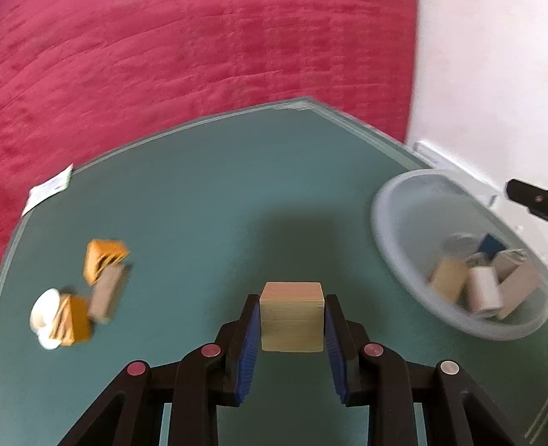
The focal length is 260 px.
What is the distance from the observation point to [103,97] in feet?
1.48

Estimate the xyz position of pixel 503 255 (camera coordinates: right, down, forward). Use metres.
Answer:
(0.221, 0.029, 0.170)

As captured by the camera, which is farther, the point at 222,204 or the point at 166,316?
the point at 222,204

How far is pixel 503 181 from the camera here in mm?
582

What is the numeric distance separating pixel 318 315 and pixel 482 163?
913 millimetres

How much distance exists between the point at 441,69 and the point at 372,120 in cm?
35.2

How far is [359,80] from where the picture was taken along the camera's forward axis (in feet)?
2.27

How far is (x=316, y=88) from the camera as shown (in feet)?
2.18

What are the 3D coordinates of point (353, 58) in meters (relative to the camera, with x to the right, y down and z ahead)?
(0.231, -0.511, 0.638)

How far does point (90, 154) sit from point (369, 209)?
637 mm

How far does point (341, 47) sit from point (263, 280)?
0.72m

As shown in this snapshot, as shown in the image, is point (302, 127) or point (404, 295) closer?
point (404, 295)

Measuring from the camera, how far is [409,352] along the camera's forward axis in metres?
0.15

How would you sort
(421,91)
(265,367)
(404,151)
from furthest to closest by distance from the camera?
1. (421,91)
2. (404,151)
3. (265,367)

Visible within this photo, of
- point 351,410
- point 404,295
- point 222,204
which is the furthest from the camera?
point 222,204

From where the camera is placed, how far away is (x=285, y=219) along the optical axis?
0.906ft

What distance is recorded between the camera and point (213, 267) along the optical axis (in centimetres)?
23.4

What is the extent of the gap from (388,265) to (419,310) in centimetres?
5.4

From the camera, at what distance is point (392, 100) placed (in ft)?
2.58

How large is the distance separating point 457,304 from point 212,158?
0.38 meters

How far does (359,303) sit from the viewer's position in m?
0.19

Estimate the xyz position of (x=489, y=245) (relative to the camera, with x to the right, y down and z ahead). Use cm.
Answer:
(22.5, 2.1, 19.7)

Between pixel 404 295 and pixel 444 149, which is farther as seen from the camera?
pixel 444 149
